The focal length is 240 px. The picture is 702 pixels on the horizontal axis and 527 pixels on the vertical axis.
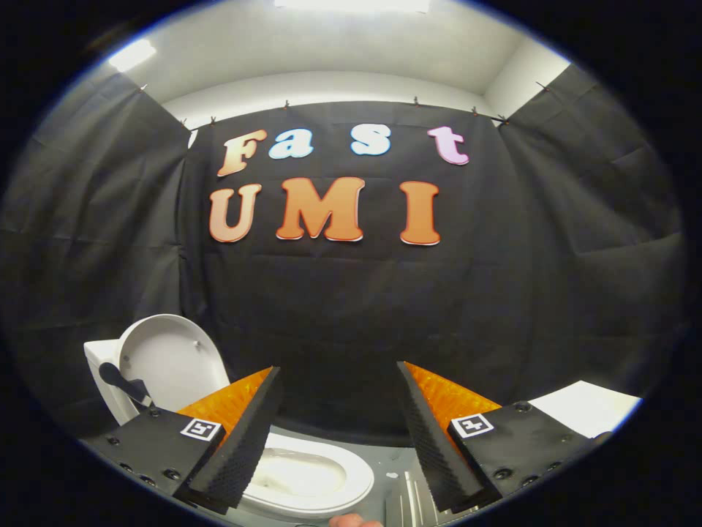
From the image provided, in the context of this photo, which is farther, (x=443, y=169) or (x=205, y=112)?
(x=205, y=112)

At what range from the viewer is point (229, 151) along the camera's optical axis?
1.316m

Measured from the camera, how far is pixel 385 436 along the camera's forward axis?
100.7cm

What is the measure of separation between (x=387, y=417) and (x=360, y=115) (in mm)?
2084

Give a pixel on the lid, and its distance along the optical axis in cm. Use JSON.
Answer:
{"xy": [168, 362], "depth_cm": 39.2}

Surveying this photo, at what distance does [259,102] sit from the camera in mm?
1353

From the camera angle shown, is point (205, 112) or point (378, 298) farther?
point (205, 112)

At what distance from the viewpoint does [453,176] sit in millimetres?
1096

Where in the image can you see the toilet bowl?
[333, 487]

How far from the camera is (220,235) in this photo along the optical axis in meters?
1.247

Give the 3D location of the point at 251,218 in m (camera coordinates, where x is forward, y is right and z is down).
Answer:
(1.225, -0.556, -0.294)

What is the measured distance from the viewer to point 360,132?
3.942 ft

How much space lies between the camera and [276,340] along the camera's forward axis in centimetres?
114.3

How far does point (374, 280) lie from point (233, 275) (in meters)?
0.778

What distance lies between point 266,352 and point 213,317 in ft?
1.376

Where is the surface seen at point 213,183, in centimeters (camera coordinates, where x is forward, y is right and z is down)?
(130.0, -91.4, -62.6)

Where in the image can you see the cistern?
(98,359)

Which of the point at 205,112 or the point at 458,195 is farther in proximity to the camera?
the point at 205,112

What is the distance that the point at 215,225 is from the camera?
1.259m

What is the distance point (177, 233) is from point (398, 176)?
4.815ft
